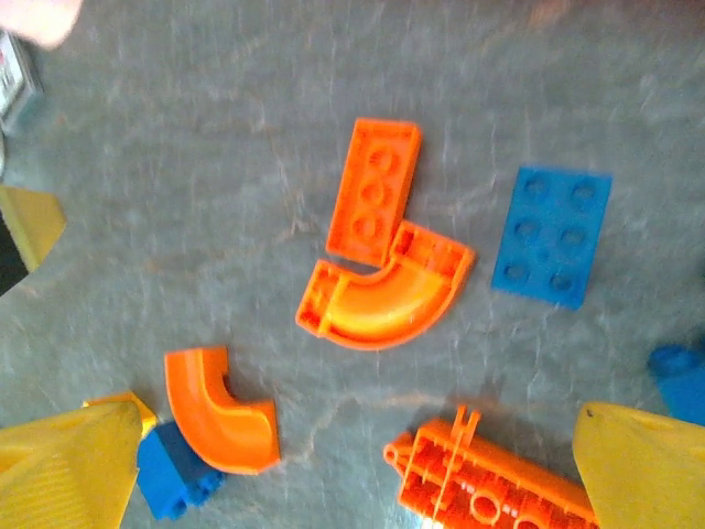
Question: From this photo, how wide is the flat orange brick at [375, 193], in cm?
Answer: Best guess: 3.4 cm.

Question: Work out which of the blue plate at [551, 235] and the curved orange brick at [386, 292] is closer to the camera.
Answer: The blue plate is in front.

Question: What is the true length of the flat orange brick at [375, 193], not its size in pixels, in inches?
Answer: 2.6 in or so.

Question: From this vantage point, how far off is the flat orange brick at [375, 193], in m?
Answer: 0.202 m or so.

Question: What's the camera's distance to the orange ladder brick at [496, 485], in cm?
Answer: Approximately 16.1 cm.

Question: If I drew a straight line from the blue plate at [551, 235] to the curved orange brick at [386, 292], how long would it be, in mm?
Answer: They're about 73 mm apart.

